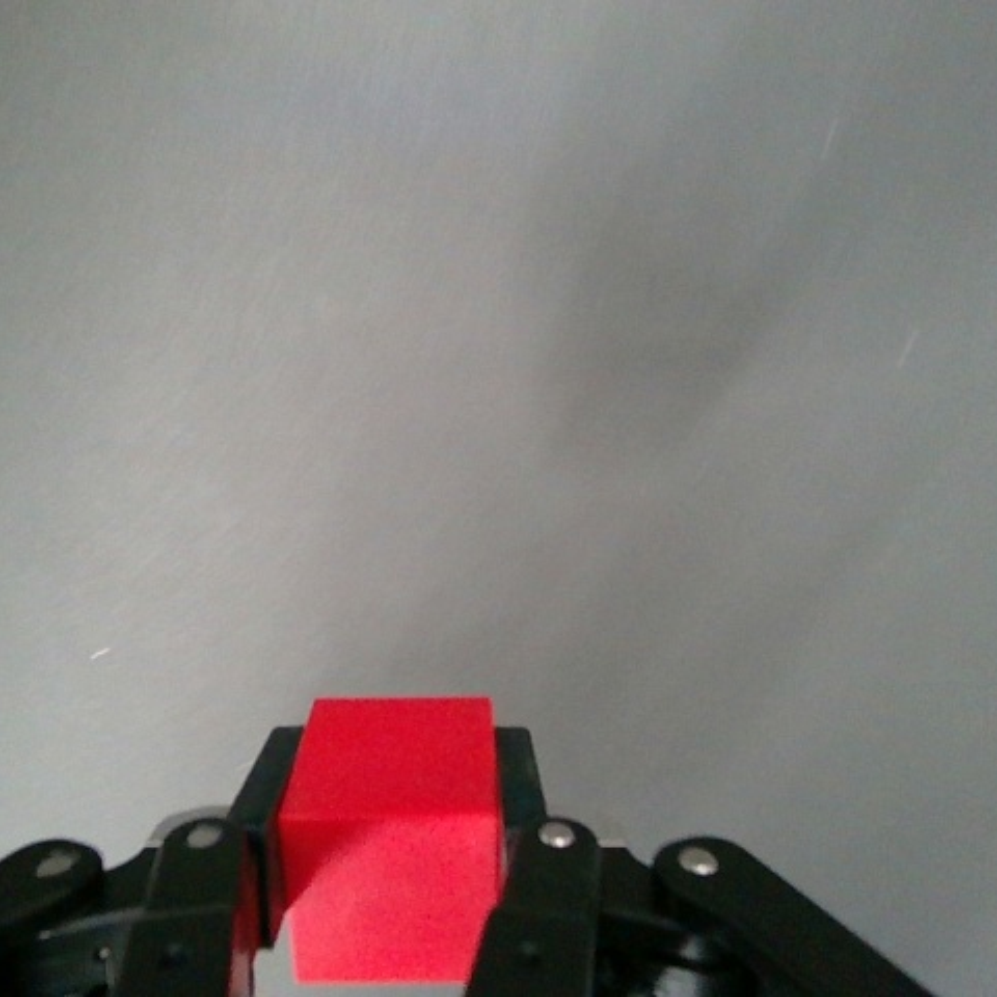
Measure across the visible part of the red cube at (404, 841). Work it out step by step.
Physical span: about 3.4 cm
Edge pixels: (279, 841), (503, 841)
Apparent span = 503 - 279 = 224 px
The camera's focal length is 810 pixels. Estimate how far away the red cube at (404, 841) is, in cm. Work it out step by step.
Depth = focal length * physical span / apparent span = 810 * 3.4 / 224 = 12.3 cm
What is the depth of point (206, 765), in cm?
31.3
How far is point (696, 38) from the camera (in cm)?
22.0
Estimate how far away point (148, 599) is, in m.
0.288
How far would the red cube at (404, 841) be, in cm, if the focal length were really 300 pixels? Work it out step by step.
Depth = focal length * physical span / apparent span = 300 * 3.4 / 224 = 4.6 cm
